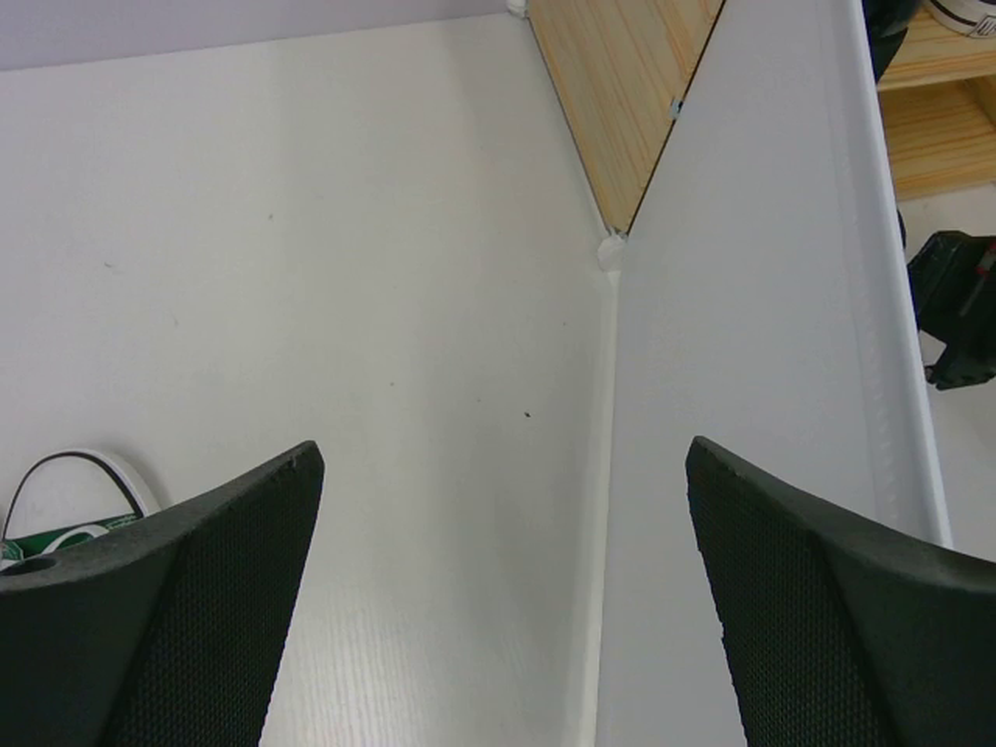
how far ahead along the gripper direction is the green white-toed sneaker About 102 mm, forward only.
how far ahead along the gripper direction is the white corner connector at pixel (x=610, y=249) About 315 mm, forward only.
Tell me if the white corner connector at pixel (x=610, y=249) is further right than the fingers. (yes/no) yes
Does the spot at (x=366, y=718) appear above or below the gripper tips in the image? In the image, the spot at (x=366, y=718) is below the gripper tips.
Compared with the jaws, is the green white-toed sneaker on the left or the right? Left, no doubt.
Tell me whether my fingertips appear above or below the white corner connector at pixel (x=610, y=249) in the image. In the image, the fingertips are below the white corner connector at pixel (x=610, y=249).
